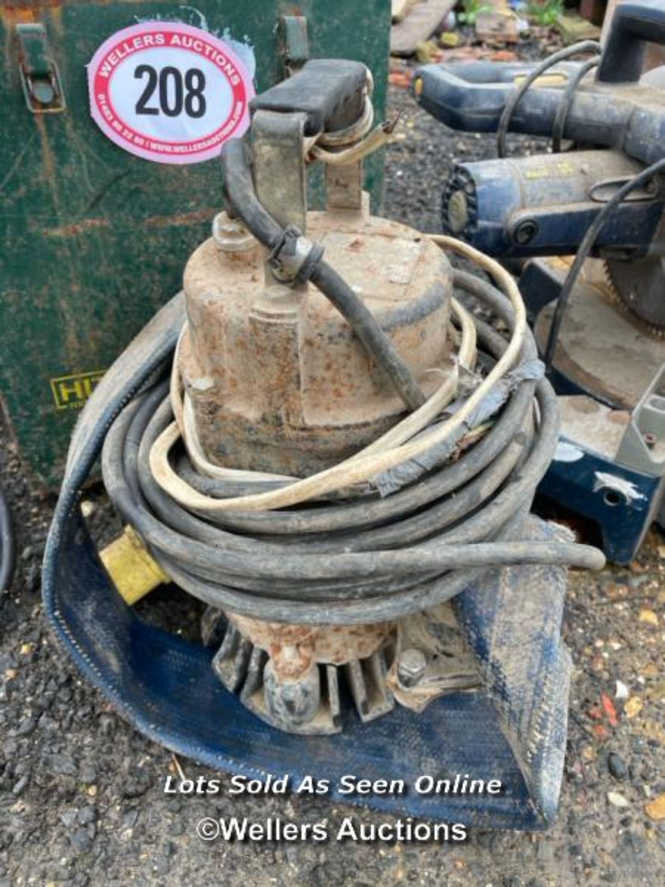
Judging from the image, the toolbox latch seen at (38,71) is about 7.5 centimetres long.
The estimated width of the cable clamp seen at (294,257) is 3.0 centimetres.
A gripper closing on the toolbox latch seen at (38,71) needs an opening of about 3.1 centimetres.
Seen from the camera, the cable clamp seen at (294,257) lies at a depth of 81.0 centimetres.
